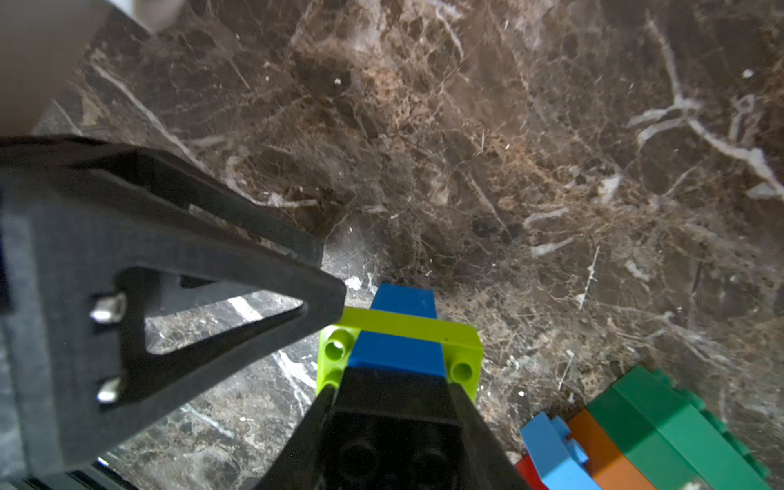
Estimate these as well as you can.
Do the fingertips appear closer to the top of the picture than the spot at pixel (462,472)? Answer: yes
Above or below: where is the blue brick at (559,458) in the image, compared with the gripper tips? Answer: below
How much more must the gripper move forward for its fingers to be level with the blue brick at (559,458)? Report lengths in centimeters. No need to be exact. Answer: around 2 centimeters
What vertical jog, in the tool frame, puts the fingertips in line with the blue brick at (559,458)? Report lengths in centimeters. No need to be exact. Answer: down: 7 centimeters
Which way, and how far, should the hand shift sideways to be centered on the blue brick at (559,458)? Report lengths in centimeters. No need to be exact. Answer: right: 9 centimeters
